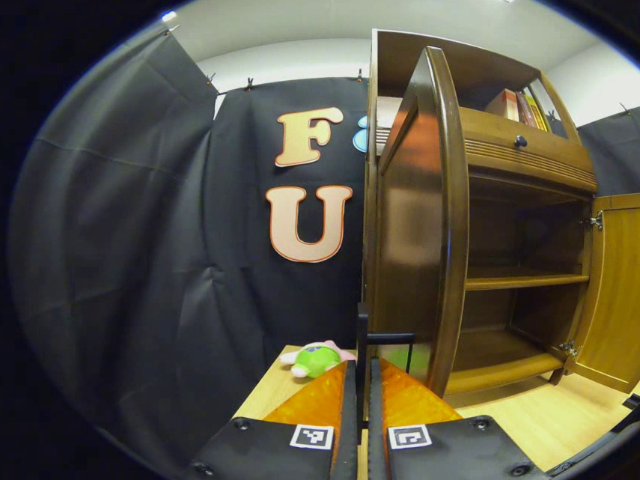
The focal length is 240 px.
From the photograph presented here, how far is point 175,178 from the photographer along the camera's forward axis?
72.8cm

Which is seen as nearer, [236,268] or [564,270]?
[564,270]

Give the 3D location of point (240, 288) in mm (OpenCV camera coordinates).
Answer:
(-332, 220, 932)

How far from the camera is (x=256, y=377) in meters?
0.894

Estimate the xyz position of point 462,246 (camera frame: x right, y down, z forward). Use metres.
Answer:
(0.077, 0.004, 0.113)

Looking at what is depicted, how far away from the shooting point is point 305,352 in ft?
2.074

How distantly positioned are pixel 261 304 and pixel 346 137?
2.808ft

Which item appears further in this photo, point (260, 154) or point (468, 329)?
point (260, 154)

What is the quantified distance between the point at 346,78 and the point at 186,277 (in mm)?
1223

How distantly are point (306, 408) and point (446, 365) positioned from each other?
8.8 cm

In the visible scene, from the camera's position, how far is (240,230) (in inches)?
37.18

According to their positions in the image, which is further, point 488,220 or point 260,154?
point 260,154

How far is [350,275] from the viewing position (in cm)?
89.1

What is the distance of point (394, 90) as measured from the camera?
76.2cm

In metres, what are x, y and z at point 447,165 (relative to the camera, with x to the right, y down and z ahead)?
(0.069, -0.049, 0.115)

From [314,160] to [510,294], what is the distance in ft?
3.140

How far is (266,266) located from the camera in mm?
949

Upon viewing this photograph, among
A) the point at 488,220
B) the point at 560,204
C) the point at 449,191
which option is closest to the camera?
the point at 449,191

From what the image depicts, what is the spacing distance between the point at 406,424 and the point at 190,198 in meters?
0.945

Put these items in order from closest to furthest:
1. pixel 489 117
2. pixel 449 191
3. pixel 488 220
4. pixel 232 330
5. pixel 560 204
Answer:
pixel 449 191
pixel 489 117
pixel 560 204
pixel 488 220
pixel 232 330

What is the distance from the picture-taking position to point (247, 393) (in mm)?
825

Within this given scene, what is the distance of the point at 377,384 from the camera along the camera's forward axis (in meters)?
0.094

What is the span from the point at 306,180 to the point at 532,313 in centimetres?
99.1
